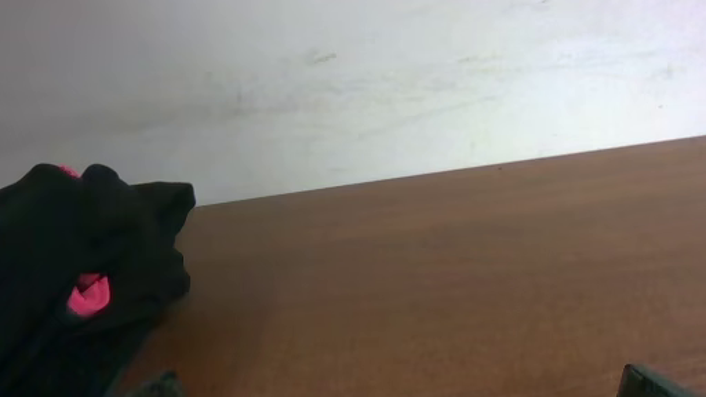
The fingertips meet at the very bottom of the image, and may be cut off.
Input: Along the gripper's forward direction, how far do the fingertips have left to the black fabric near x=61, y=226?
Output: about 17.6 cm
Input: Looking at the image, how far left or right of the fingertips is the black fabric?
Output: left by 21.1 cm
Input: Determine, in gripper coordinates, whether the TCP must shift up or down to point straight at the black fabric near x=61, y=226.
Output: down
